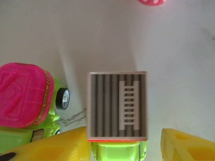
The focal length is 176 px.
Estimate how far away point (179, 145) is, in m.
0.070
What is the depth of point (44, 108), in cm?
8.3
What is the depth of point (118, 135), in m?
0.075
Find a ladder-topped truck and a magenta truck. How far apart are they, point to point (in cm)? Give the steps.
Ladder-topped truck: pixel (117, 106), depth: about 7.6 cm
Magenta truck: pixel (17, 94), depth: about 7.5 cm
Difference in the image plane: about 4.4 cm
Depth difference = 7.6 - 7.5 = 0.1 cm
Total distance = sqrt(difference in the image plane^2 + depth difference^2) = sqrt(4.4^2 + 0.1^2) = 4.4 cm
